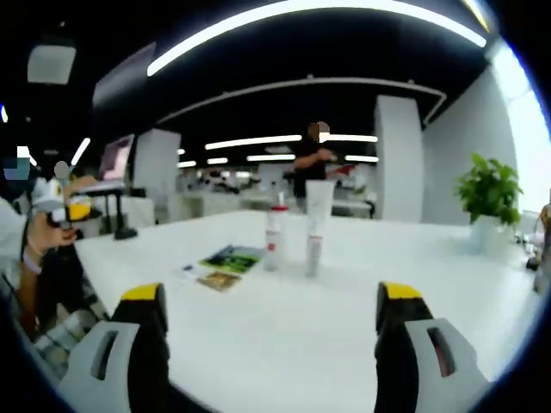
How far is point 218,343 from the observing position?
155 millimetres

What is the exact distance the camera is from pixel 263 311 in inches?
8.96

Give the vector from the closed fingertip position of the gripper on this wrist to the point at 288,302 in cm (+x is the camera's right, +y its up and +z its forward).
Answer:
(1.2, -9.0, 12.4)

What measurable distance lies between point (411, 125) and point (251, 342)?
10.458 feet

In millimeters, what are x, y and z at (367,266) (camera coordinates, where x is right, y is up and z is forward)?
(219, -138, 371)

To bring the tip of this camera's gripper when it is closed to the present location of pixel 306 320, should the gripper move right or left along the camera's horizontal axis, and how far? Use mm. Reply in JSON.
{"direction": "right", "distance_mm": 32}

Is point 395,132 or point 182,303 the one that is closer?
point 182,303

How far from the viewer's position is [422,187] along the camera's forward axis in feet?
6.716

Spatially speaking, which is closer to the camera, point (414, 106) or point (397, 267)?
point (397, 267)

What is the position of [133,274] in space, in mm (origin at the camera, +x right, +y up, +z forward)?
(-279, -136, 268)

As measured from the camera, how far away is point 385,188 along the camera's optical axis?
2.311m

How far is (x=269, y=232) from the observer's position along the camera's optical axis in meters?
0.356

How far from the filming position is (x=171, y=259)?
375mm

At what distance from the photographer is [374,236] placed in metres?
0.641

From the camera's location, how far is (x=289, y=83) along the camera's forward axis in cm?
242.5

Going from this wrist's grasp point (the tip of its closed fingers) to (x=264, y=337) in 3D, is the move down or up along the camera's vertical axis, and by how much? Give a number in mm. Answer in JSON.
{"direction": "down", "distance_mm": 97}

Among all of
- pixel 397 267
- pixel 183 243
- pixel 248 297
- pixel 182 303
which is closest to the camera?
pixel 182 303

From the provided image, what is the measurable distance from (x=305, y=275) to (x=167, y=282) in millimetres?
266

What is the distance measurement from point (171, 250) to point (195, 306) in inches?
10.54

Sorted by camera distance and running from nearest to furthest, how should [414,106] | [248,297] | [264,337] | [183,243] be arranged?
[264,337]
[248,297]
[183,243]
[414,106]

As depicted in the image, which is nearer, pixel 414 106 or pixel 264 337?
pixel 264 337

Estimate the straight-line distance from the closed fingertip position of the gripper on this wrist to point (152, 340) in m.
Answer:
0.101

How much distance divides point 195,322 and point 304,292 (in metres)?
0.180

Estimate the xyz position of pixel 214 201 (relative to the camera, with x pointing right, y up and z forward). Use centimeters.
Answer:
(-103.7, 9.4, 312.9)

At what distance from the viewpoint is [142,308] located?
0.064 metres

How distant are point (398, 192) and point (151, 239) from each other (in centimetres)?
283.6

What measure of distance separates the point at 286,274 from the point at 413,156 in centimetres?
284.2
